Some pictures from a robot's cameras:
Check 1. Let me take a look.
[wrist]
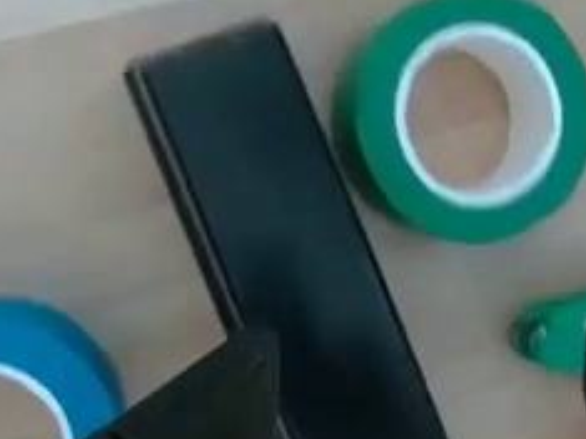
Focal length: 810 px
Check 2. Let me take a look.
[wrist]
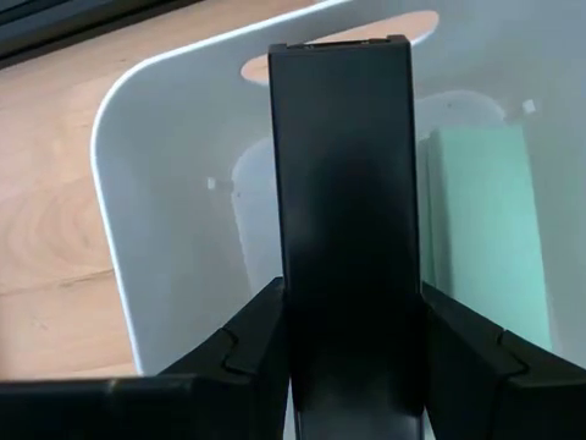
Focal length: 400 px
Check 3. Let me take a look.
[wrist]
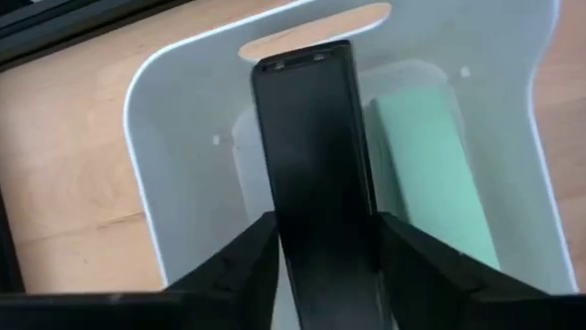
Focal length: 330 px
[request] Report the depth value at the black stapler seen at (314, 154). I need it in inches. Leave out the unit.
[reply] 3.7
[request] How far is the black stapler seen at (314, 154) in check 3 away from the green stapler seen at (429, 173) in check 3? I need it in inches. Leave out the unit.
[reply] 2.2
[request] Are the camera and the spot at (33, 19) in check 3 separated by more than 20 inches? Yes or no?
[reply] no
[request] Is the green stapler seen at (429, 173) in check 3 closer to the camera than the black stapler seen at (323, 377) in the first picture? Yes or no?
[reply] yes
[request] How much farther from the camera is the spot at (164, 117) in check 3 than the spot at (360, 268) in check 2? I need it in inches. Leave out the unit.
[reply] 1.6
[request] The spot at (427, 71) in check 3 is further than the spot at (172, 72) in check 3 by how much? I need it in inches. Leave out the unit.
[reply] 1.5
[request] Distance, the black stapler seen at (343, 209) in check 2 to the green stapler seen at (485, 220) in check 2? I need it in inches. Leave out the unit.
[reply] 2.3
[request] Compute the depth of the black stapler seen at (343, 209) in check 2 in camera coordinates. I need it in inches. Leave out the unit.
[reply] 3.4
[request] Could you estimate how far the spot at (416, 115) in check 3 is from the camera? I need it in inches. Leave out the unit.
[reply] 5.2
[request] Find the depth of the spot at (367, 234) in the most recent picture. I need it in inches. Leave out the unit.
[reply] 3.7
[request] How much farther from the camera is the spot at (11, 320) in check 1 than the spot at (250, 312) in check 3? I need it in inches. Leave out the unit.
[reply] 4.4
